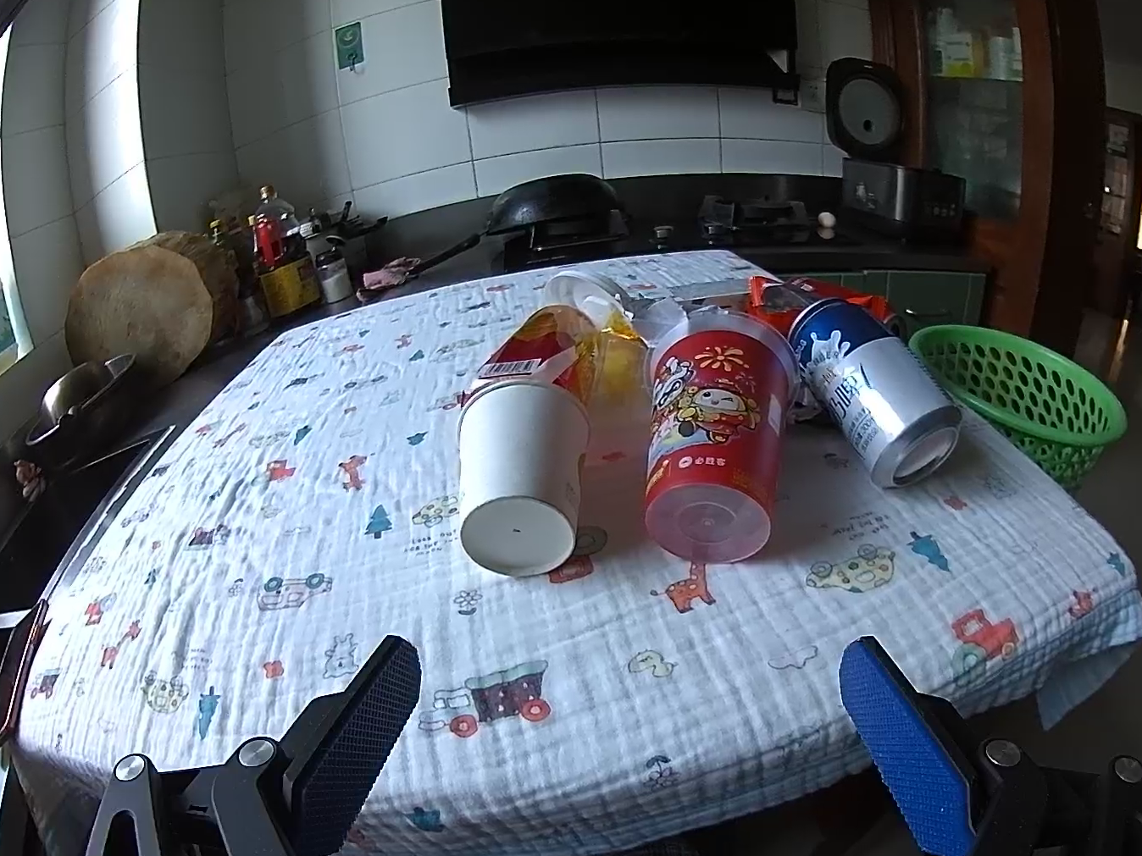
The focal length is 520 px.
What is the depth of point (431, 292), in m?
0.76
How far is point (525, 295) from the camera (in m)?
0.66
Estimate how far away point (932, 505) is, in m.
0.27
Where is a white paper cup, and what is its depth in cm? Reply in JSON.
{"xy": [521, 477], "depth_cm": 22.4}
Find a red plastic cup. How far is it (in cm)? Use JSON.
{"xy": [716, 439], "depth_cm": 22.2}
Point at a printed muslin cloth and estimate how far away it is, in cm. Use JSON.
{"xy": [542, 710], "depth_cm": 19.0}
